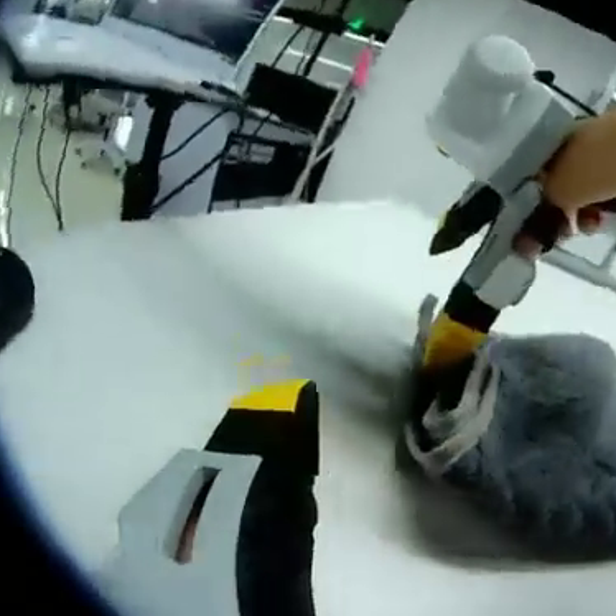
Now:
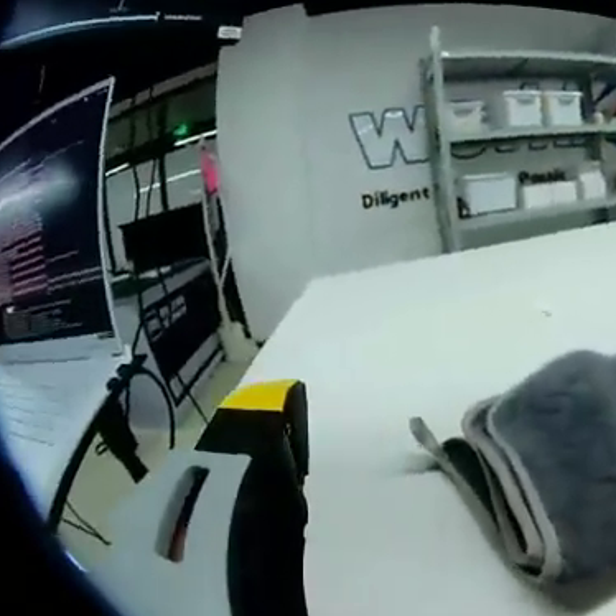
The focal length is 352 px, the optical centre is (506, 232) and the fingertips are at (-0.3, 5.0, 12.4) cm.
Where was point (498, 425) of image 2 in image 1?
[493, 353]
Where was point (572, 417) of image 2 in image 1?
[565, 381]
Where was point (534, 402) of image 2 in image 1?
[539, 354]
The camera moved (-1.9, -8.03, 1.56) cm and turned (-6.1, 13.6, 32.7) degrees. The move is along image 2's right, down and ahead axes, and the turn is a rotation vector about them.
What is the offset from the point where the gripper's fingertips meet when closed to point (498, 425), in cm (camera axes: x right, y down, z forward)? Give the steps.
Match in image 1: (493, 353)
Lens distortion: too large to triangulate
Depth ≈ 24.5 cm
Right of the camera ≈ -0.7 cm
Down from the camera ≈ 15.1 cm
From the fingertips = (right, down, depth) - fingertips = (-0.7, 15.1, 24.5) - (-0.3, 5.0, 12.4) = (-0.4, 10.1, 12.1) cm
Between the fingers? no
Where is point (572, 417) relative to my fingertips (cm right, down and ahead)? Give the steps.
Match in image 1: (565, 381)
Lens distortion: too large to triangulate
Depth ≈ 23.4 cm
Right of the camera ≈ 4.9 cm
Down from the camera ≈ 13.8 cm
From the fingertips = (right, down, depth) - fingertips = (4.9, 13.8, 23.4) - (-0.3, 5.0, 12.4) = (5.2, 8.8, 11.0) cm
Between the fingers? no
